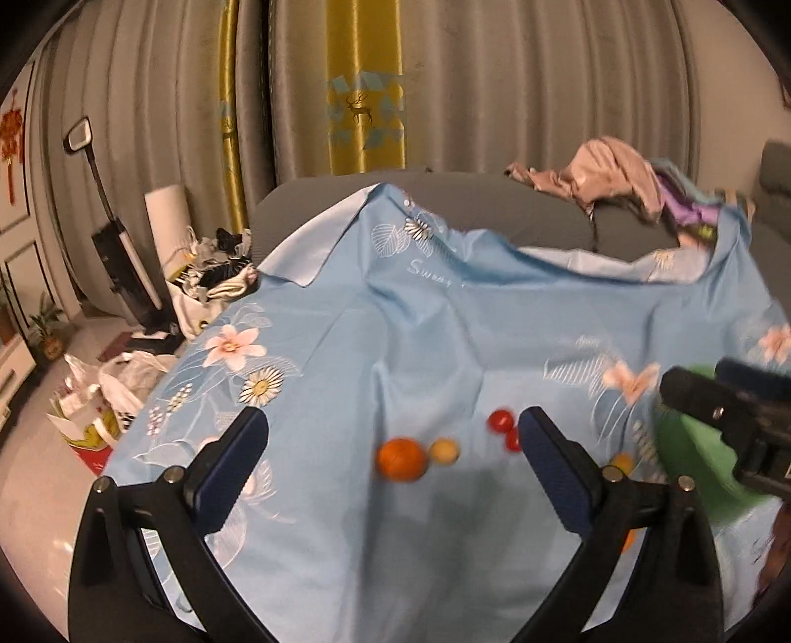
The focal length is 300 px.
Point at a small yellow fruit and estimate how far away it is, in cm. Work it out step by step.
Location: (443, 450)
Edges: (428, 452), (460, 452)
Apparent size = 460 − 428 = 32 px
True size ≈ 2.9 cm
Distance from the camera = focal length × true size ÷ apparent size = 300 × 2.9 ÷ 32 = 27.2 cm
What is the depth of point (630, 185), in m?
0.456
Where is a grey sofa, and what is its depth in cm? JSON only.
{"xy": [470, 208], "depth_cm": 55.1}
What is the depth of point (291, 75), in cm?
67.4
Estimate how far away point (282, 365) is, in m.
0.377
